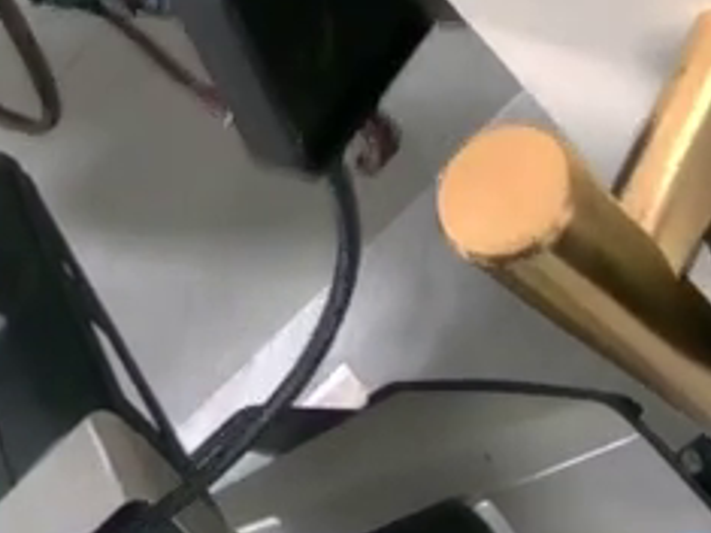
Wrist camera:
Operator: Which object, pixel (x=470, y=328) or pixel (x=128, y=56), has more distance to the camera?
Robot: pixel (x=470, y=328)
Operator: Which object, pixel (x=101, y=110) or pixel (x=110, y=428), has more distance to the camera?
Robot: pixel (x=101, y=110)
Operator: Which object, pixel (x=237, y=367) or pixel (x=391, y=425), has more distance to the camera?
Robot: pixel (x=237, y=367)
